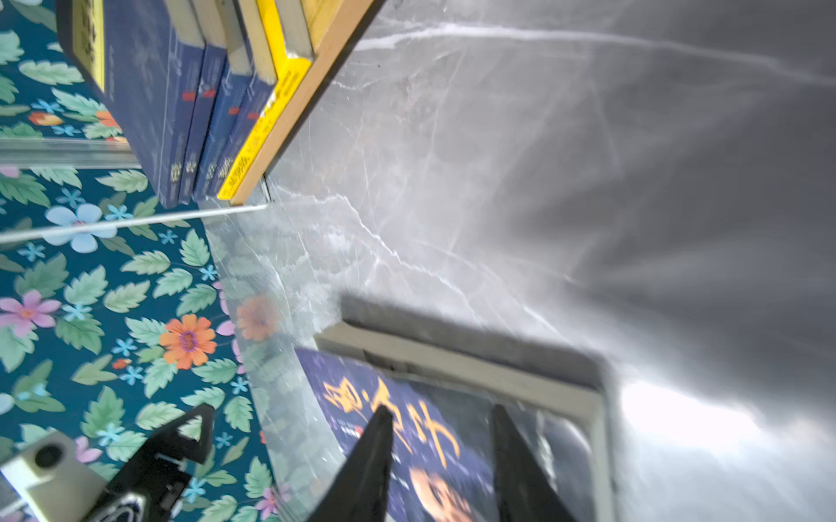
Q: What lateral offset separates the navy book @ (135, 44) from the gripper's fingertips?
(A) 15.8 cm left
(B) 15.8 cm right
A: A
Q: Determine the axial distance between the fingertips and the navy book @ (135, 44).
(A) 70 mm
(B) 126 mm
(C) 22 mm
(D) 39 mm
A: B
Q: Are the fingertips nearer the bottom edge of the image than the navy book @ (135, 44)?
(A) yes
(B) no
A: A
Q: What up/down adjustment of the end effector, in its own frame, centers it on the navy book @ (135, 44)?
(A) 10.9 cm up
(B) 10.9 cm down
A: A
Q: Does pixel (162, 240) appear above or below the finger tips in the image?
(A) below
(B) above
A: B
